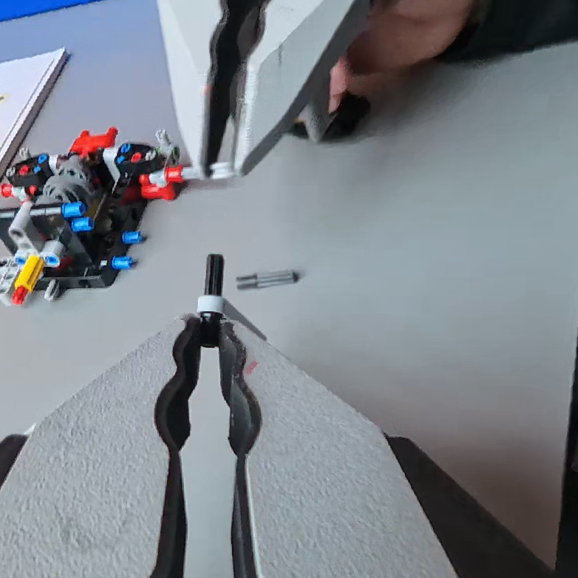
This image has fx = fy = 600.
From where this photo was taken, how far away is the short black axle at pixel [213, 275], in centimetres? Answer: Roughly 15.2 centimetres
I want to know how far the grey table at pixel [424, 287] is from the camera. Use centimetres. Answer: Roughly 23.1 centimetres
depth from camera for pixel [505, 70]
Use centimetres. Answer: Roughly 31.5 centimetres
